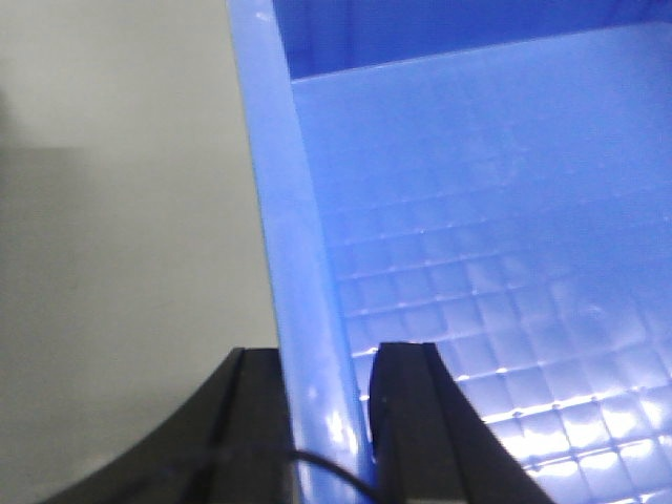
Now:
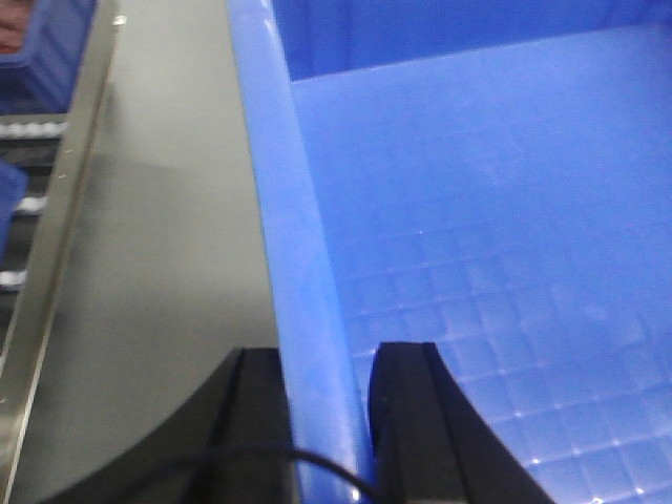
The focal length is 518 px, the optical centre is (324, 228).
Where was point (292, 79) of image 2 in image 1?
[292, 78]
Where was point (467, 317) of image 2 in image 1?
[469, 317]
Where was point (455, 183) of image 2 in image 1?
[457, 182]
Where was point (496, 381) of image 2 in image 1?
[498, 382]
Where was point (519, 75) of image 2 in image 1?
[521, 73]
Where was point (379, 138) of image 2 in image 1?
[381, 136]
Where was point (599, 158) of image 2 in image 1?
[602, 157]
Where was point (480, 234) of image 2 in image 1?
[482, 234]
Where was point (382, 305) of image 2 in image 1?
[384, 304]
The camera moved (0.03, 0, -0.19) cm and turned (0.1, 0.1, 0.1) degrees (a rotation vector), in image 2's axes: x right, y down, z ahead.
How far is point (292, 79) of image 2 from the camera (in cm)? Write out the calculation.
Match in image 1: (292, 78)
Lens distortion: small
With the camera's turn undone = (292, 78) rotated by (-0.1, -0.1, -0.1) degrees = (291, 79)
Shift in x = 291 - 292 = -1 px, too small to triangulate
Depth ≈ 37.0 cm
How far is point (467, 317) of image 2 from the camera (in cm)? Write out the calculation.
Match in image 1: (469, 317)
Lens distortion: small
With the camera's turn undone = (469, 317) rotated by (-0.1, -0.1, -0.1) degrees = (468, 318)
Shift in x = 468 - 467 = 1 px, too small to triangulate
Depth ≈ 27.2 cm
